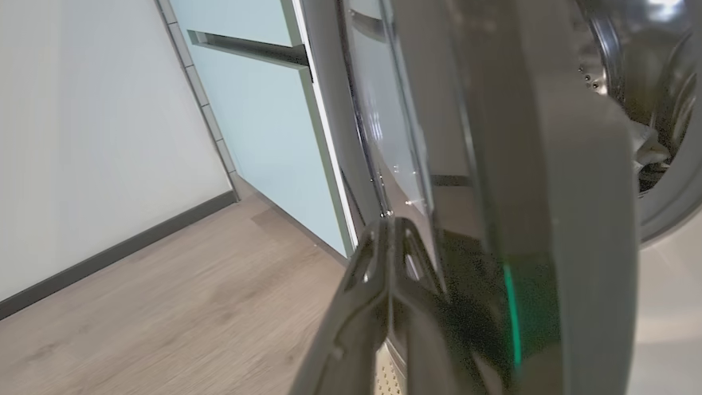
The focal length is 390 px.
depth difference (the spot at pixel [198, 148] farther than the spot at pixel [300, 152]): 17.0 inches
the wall @ [60, 149] observed depth: 36.7 inches
range the spot at pixel [22, 172] to the wall @ [60, 149]: 3.5 inches
